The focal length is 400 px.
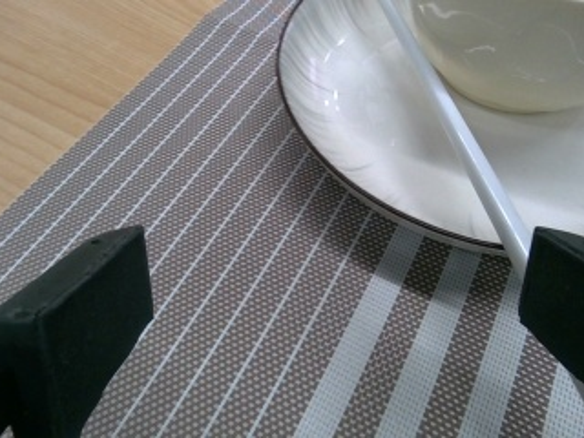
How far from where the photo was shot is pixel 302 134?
14.5 centimetres

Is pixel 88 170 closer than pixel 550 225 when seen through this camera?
No

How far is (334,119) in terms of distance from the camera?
0.178 m

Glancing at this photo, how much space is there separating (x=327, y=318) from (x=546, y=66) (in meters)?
0.115

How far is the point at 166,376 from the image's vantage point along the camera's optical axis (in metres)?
0.136

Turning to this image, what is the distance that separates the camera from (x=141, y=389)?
0.134 metres

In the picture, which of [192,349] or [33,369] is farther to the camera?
[192,349]

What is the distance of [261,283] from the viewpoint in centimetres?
15.1

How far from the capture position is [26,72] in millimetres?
219

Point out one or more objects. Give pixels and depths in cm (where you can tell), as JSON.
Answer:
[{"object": "white chopstick", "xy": [458, 137]}, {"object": "bowl", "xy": [513, 55], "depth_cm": 13.4}, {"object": "plate", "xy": [349, 101], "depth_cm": 18.5}]

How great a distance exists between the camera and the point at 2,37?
236 millimetres

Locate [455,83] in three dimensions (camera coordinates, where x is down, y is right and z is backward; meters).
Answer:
(-0.059, 0.071, -0.171)

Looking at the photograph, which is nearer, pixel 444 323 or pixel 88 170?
pixel 444 323

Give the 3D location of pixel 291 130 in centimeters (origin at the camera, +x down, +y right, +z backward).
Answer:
(-4.2, 0.0, -18.9)

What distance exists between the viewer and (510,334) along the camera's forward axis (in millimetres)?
137

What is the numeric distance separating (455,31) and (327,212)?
0.082 m

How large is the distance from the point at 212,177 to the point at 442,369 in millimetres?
119

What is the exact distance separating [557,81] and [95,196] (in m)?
0.188
